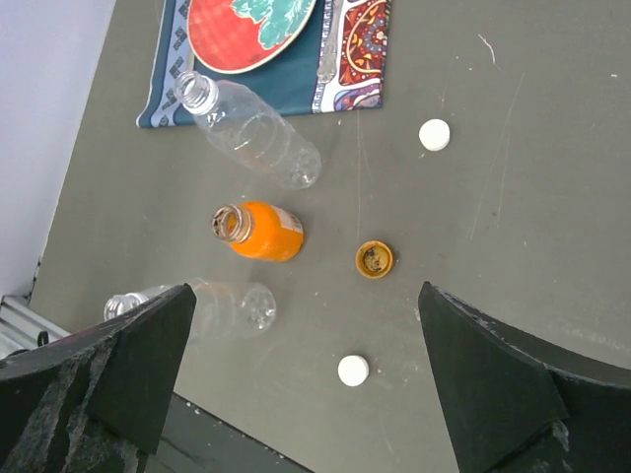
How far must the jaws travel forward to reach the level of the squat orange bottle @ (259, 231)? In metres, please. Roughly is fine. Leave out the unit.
0.18
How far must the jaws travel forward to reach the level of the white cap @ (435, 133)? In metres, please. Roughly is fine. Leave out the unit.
0.27
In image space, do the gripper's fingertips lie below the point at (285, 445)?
no
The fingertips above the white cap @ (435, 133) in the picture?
no
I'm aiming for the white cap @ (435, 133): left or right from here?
right
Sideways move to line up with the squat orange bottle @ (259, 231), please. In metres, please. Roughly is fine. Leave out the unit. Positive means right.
-0.05
